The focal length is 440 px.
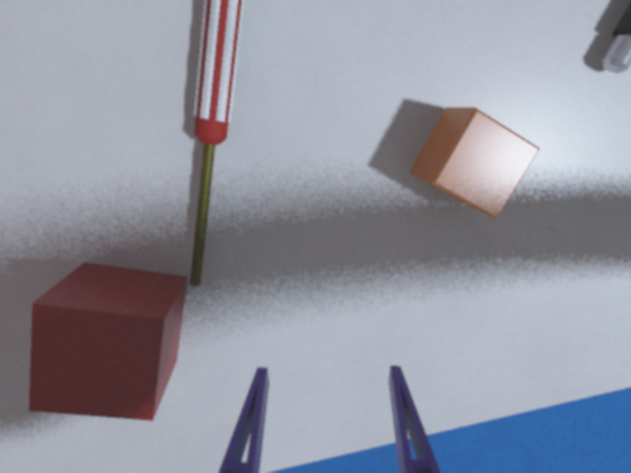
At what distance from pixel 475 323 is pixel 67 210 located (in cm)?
19.9

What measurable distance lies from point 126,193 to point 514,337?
0.203 meters

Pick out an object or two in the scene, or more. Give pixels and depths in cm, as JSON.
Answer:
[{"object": "screwdriver", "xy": [213, 103], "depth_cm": 17.2}, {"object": "block", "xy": [105, 342], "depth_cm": 16.2}, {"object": "cube", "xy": [473, 159], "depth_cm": 16.7}]

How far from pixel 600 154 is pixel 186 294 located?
208mm

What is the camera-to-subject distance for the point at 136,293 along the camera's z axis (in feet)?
0.583

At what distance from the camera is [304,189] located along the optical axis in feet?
0.648

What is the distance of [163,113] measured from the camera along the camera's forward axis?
0.184 metres

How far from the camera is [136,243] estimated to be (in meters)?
0.198

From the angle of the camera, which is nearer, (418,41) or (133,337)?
(133,337)

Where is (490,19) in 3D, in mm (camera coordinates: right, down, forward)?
(75, -93, 184)

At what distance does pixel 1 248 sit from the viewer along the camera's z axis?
0.194m

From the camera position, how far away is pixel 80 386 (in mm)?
166

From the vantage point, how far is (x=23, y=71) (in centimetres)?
17.6

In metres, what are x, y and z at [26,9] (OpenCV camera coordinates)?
(-0.108, -0.085, 0.170)

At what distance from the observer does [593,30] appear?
18.8 cm

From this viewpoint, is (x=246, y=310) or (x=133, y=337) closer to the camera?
(x=133, y=337)

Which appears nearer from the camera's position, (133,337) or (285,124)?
(133,337)

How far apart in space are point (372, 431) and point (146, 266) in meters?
0.146
